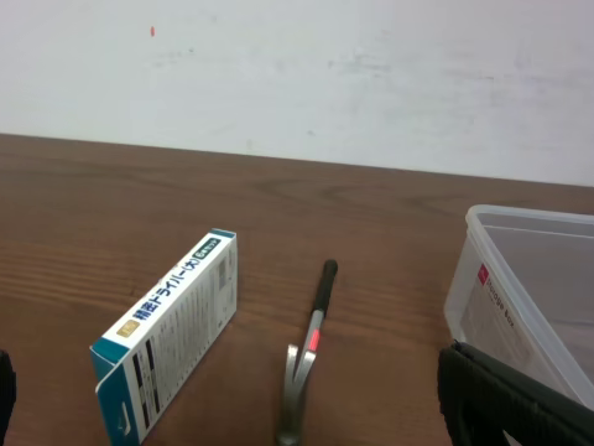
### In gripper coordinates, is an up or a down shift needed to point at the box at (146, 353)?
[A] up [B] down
B

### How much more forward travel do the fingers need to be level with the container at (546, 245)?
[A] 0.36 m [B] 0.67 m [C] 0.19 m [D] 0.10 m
C

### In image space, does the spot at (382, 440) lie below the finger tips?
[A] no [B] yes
B

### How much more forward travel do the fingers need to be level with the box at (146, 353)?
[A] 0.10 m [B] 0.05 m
A

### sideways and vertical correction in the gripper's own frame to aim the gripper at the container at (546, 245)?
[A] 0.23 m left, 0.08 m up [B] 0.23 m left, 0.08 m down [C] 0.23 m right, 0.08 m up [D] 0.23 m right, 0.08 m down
D

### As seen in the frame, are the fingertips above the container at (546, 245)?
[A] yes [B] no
B

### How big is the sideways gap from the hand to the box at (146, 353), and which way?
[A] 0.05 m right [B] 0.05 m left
B

